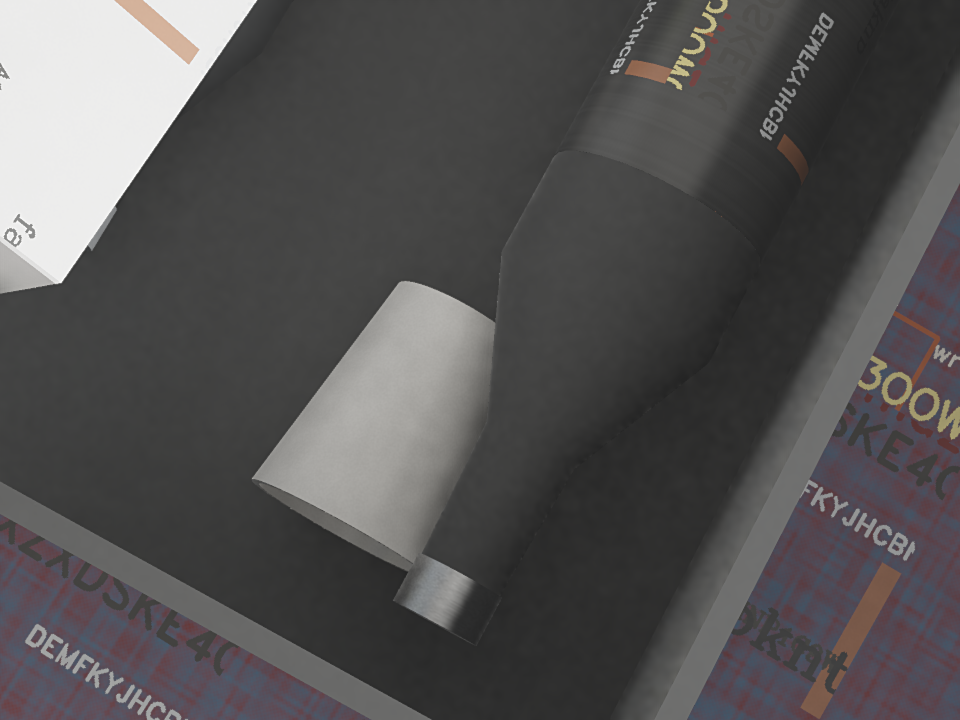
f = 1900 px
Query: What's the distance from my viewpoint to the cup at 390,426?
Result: About 60.8 cm.
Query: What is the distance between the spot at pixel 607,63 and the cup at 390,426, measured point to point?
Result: About 13.7 cm.
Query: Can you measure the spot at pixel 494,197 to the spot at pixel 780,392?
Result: About 12.6 cm.
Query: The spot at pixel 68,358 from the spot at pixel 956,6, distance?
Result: About 35.2 cm.
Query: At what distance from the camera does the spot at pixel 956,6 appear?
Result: About 70.7 cm.
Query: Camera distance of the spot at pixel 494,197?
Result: About 69.2 cm.
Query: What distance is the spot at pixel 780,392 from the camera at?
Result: About 66.0 cm.
